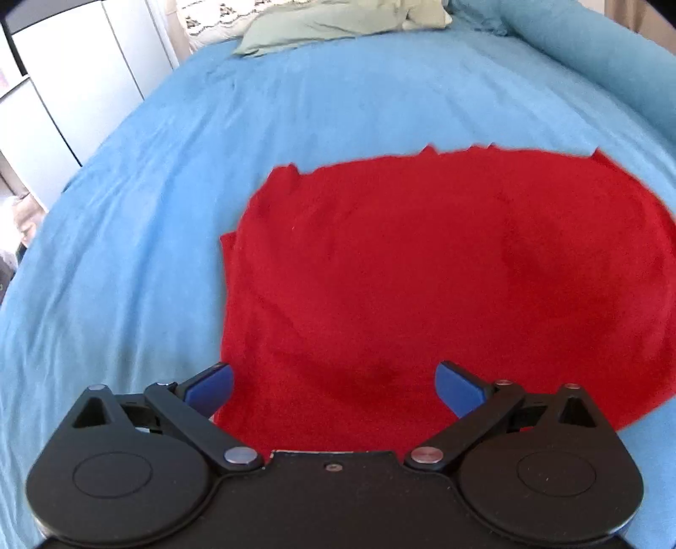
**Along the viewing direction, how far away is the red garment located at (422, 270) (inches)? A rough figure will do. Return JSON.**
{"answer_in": 8}

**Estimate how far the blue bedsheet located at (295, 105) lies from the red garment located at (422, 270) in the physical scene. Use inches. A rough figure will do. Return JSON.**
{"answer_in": 13}

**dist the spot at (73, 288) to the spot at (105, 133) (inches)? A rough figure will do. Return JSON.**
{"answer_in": 30}

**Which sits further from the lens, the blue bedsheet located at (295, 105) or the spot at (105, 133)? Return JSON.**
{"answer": "spot at (105, 133)"}

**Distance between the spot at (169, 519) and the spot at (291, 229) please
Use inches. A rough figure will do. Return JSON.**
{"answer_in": 8}

